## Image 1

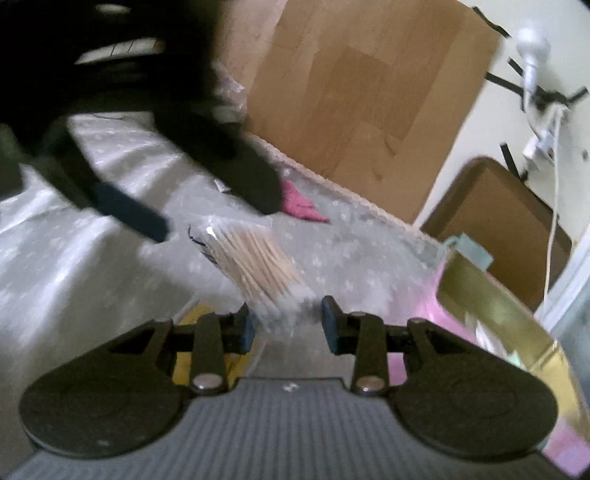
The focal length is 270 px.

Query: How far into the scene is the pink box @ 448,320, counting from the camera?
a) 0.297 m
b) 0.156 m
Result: b) 0.156 m
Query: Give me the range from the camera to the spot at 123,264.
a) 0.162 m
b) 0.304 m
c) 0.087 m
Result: a) 0.162 m
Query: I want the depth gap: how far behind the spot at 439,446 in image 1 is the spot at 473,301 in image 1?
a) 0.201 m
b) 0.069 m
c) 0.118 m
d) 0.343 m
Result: d) 0.343 m
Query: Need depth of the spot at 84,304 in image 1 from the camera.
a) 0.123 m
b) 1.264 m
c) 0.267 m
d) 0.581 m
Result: a) 0.123 m
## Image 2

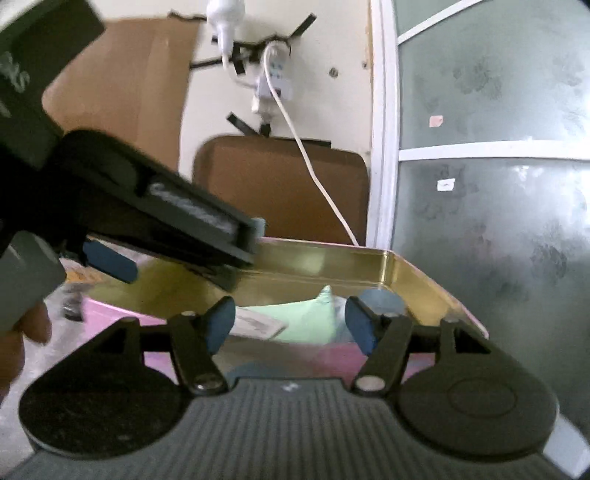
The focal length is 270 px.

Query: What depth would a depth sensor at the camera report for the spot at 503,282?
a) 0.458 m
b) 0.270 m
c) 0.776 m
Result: b) 0.270 m
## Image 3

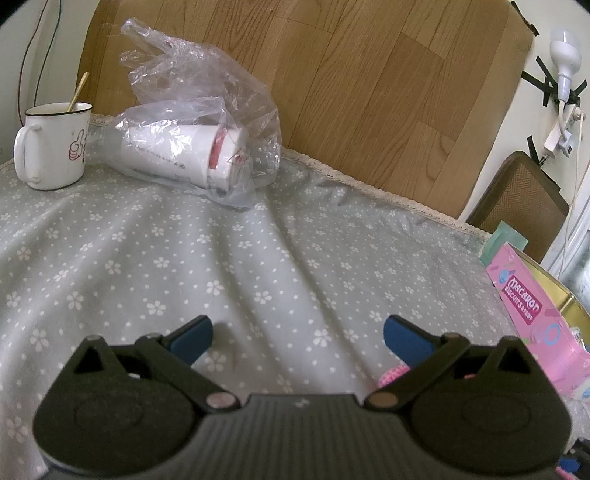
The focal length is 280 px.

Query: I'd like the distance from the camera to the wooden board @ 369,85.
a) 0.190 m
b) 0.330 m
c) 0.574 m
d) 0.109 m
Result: b) 0.330 m
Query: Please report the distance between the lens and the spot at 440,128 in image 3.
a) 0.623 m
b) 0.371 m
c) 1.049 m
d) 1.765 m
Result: b) 0.371 m
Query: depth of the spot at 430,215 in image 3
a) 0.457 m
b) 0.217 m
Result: a) 0.457 m
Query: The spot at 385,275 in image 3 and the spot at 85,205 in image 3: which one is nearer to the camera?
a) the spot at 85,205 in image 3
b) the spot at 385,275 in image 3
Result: a) the spot at 85,205 in image 3
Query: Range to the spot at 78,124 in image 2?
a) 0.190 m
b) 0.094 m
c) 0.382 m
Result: c) 0.382 m
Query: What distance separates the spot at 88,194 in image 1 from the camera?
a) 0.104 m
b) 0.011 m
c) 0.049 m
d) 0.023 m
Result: a) 0.104 m
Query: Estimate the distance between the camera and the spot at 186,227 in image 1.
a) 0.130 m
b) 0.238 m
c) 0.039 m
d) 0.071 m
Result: b) 0.238 m
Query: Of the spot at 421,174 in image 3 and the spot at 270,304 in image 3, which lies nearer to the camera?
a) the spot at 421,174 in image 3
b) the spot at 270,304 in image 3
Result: b) the spot at 270,304 in image 3
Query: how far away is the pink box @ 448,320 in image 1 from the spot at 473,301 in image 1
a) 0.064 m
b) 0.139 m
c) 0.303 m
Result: c) 0.303 m
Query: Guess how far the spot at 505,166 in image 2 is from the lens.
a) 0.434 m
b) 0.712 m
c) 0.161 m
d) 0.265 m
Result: d) 0.265 m
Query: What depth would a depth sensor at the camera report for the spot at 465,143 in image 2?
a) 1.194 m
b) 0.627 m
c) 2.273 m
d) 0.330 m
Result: d) 0.330 m
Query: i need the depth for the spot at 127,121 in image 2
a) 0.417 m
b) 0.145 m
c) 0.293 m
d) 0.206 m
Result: a) 0.417 m
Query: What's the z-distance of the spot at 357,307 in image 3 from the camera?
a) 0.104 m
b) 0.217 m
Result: b) 0.217 m
